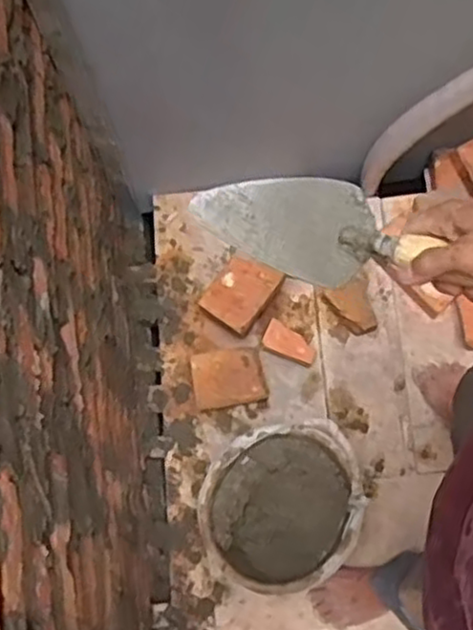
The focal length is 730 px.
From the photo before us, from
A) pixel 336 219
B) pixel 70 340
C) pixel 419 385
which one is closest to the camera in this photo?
pixel 336 219

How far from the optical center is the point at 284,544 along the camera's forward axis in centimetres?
113.9

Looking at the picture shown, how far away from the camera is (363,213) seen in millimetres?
614

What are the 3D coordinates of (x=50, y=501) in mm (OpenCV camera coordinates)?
(-168, 171, 672)

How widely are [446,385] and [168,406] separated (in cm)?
50.8

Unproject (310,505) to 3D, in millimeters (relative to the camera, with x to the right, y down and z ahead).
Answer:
(119, 303, 1140)

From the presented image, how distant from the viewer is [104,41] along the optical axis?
103.3 centimetres

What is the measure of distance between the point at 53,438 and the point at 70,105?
575mm

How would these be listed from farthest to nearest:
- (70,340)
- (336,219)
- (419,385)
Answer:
(419,385)
(70,340)
(336,219)

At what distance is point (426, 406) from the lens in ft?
4.29

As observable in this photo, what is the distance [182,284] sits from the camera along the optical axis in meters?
1.39

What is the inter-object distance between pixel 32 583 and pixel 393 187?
112.9 centimetres

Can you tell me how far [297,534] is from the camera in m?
1.14

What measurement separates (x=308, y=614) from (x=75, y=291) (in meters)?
0.67

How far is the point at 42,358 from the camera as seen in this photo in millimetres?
733

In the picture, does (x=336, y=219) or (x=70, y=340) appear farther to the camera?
(x=70, y=340)

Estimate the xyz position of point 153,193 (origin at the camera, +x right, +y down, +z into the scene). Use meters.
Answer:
(-0.156, -0.232, 1.431)

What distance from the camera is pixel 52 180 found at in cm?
90.5

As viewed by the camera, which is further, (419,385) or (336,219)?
(419,385)

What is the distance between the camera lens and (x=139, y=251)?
1479 mm

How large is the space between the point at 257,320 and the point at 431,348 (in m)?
0.33

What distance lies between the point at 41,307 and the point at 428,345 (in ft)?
2.65
